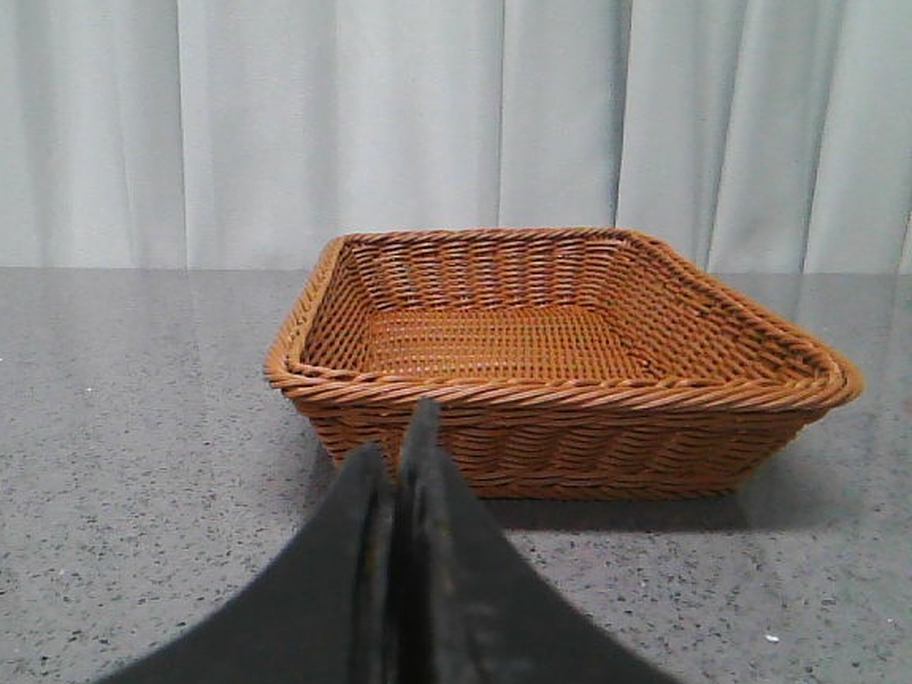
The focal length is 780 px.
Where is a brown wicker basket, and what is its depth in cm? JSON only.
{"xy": [632, 356], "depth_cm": 49.6}
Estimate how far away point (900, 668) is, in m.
0.24
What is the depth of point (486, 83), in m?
0.73
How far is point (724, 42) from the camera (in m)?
0.72
